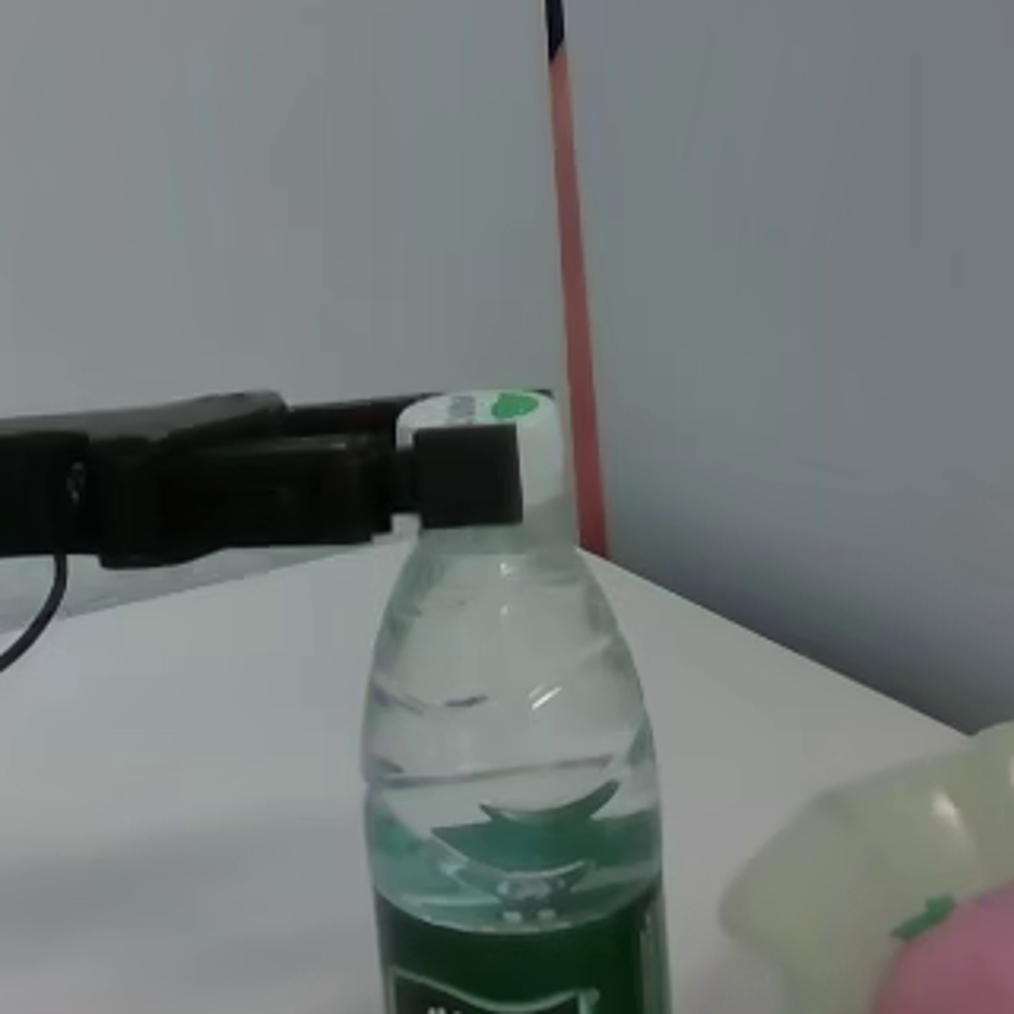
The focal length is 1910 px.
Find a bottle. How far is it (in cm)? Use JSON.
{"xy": [505, 736], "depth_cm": 36.3}
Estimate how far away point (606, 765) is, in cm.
36.7
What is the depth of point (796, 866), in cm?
43.8
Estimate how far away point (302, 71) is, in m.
0.808
